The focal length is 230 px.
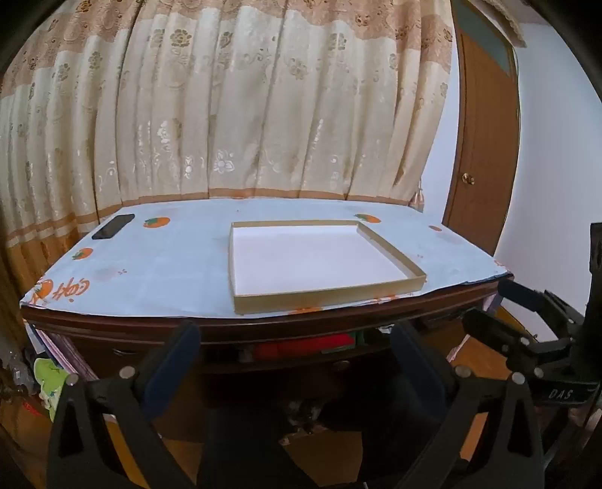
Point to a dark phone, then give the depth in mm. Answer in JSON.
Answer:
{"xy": [112, 226], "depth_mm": 494}

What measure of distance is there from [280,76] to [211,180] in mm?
416

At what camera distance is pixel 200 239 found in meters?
0.465

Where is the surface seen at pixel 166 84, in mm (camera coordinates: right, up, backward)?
(-399, 539, -483)

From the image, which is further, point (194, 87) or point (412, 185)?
point (412, 185)

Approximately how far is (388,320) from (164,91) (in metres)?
0.849

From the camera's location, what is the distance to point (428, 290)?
1.135 ft

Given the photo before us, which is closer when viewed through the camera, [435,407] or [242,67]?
[435,407]

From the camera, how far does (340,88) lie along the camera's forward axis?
0.613 m

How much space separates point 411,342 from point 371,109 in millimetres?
847

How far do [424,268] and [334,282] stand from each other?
0.215 metres

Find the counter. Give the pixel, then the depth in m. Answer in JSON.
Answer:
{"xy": [169, 263], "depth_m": 0.368}

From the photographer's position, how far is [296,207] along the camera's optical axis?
719 mm

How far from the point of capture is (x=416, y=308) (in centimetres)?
34.2

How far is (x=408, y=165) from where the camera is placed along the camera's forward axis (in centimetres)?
79.8

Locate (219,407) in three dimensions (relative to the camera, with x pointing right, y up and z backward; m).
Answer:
(-0.117, -0.238, -0.292)

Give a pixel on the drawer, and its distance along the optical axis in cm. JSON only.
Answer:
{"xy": [285, 359], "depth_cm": 31.1}

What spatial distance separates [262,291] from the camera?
1.072 feet

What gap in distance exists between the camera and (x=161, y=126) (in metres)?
0.554

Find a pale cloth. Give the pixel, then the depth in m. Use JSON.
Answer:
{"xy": [150, 263], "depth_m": 0.360}

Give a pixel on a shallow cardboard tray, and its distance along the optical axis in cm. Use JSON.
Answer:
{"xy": [240, 301], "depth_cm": 26.8}

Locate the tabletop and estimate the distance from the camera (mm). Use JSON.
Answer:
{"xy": [263, 331], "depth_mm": 285}

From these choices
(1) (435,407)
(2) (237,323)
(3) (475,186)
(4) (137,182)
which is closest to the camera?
(1) (435,407)
